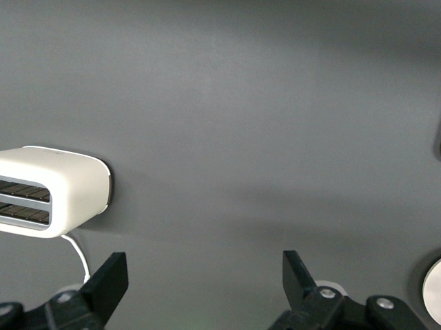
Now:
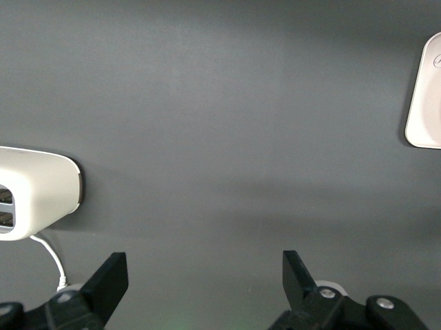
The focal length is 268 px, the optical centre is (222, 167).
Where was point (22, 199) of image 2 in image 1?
[59, 198]
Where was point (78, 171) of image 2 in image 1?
[109, 173]
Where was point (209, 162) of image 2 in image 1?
[237, 170]
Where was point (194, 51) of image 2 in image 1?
[227, 60]
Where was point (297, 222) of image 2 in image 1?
[323, 234]
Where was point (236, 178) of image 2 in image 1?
[262, 187]
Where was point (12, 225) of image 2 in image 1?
[48, 223]
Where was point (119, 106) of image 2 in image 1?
[151, 111]
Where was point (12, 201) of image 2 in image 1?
[49, 200]
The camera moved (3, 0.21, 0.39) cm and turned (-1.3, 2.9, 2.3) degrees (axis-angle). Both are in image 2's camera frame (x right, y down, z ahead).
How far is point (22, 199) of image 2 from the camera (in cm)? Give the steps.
Match in image 1: (59, 198)
Lens distortion: small
Corrected for the turn = (59, 198) rotated by (1.3, -2.9, -2.3) degrees = (42, 200)
Disparity in x = 42 − 22 = 20 px
Pixels from centre = 42 − 222 = -180 px
Depth = (focal length × move right − pixels from centre × move ahead) ÷ disparity = (268 × 3 − (-180) × 0.39) ÷ 20 = (804 − (-70.2)) ÷ 20 = 874.2 ÷ 20 = 43.7 cm
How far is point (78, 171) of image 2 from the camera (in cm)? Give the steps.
Match in image 1: (109, 173)
Lens distortion: small
Corrected for the turn = (109, 173) rotated by (1.3, -2.9, -2.3) degrees = (93, 172)
Disparity in x = 93 − 78 = 15 px
Pixels from centre = 93 − 222 = -129 px
Depth = (focal length × move right − pixels from centre × move ahead) ÷ disparity = (268 × 3 − (-129) × 0.39) ÷ 15 = (804 − (-50.31)) ÷ 15 = 854.31 ÷ 15 = 57.0 cm
